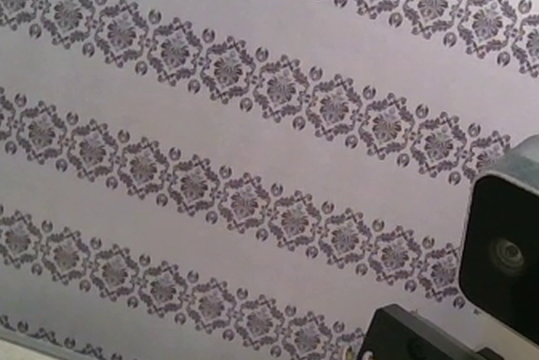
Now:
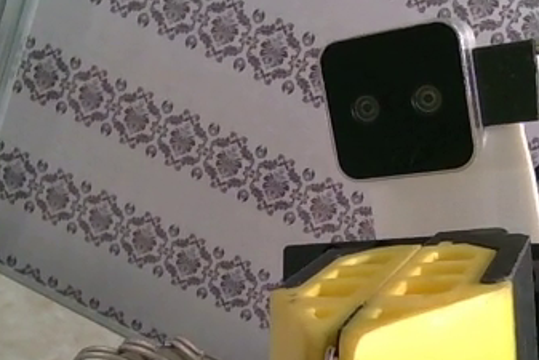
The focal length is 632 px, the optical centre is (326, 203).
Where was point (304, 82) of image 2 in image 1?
[210, 80]
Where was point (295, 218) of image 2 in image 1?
[217, 217]
